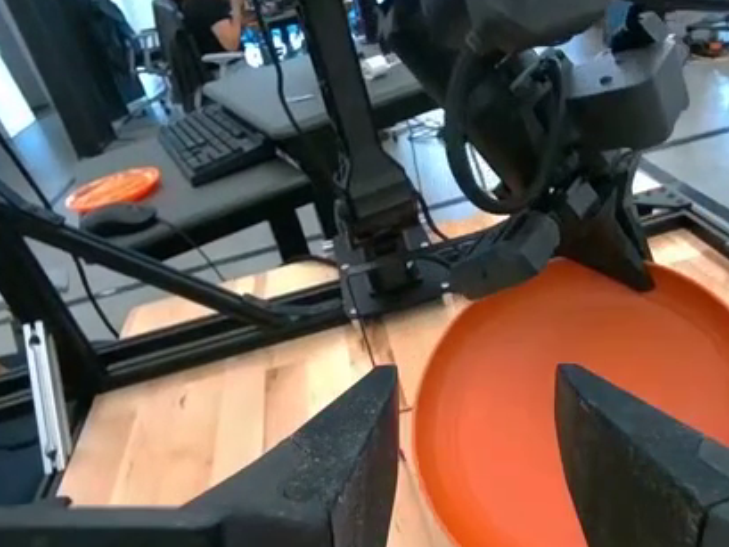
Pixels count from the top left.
Q1. Estimate depth: the point at x=597, y=531.
A1. 0.082 m

Q2. How far is the keyboard at pixel x=211, y=139 from me, looking through this camera?
A2. 1.127 m

Q3. Could you estimate how far the point at x=574, y=426 is from the camera?
A3. 0.091 m

Q4. depth from camera for the point at x=54, y=34
A4. 4.529 m

Q5. Between the point at x=581, y=300 and the point at x=318, y=127, which is nearer the lens?
A5. the point at x=581, y=300

Q6. Of the point at x=521, y=417 and the point at x=106, y=433, which lies nearer to the camera?
A6. the point at x=521, y=417

